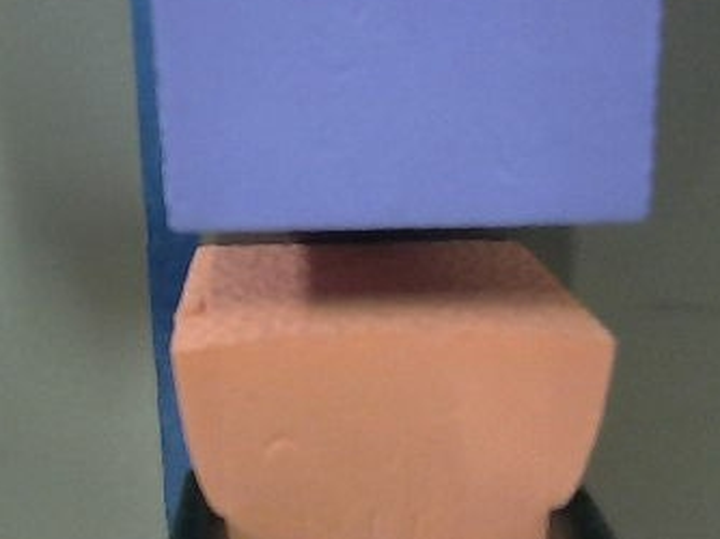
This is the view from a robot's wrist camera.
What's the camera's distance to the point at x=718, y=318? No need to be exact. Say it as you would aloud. Twenty centimetres
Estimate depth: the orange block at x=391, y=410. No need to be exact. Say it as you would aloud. Thirteen centimetres
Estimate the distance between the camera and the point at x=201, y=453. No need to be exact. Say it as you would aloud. Fourteen centimetres
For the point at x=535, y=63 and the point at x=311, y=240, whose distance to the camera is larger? The point at x=311, y=240
